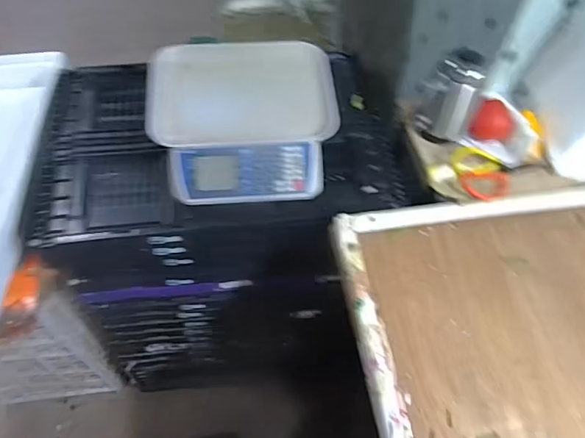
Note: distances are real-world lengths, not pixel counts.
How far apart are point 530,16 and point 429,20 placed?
1.180 ft

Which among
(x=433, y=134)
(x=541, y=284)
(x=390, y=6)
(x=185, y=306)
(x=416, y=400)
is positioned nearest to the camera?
(x=416, y=400)

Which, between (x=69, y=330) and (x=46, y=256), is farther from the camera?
(x=69, y=330)

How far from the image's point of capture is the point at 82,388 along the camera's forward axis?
1.257 metres

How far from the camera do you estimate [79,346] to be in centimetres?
107.7

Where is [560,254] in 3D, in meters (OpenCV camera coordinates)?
(0.406, 0.054, 0.735)

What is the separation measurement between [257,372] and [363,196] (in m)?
0.704

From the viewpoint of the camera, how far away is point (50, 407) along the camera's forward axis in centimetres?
130.4

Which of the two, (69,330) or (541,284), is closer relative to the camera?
(541,284)

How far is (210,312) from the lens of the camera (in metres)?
0.997

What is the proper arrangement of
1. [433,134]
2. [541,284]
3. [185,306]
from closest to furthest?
[541,284], [433,134], [185,306]

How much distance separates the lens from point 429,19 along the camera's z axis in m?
1.116

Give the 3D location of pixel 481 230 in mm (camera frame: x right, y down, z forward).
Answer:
(294, 18, 754)

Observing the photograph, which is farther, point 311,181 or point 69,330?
point 69,330

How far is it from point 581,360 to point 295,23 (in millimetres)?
1239

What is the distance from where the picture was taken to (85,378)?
122.7cm

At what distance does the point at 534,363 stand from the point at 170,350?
78.2cm

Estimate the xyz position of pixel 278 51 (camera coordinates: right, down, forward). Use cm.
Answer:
(-2.4, -29.3, 84.7)

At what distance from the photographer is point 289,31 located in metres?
1.518

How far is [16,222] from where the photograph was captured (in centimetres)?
79.9

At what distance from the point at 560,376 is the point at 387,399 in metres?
0.243

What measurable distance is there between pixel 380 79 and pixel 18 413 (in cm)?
143.3

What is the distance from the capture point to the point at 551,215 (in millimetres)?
768
